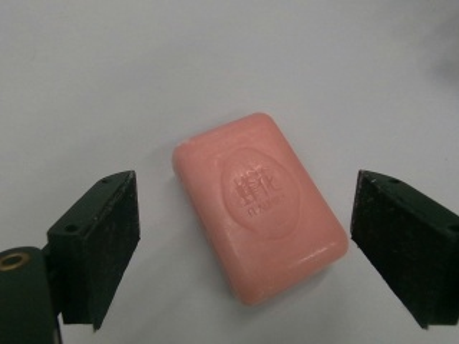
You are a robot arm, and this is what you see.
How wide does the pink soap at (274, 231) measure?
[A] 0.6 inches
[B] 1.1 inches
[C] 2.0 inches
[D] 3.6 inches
C
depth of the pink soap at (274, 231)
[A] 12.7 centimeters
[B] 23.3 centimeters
A
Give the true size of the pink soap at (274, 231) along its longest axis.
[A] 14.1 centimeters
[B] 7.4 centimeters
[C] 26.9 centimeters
B
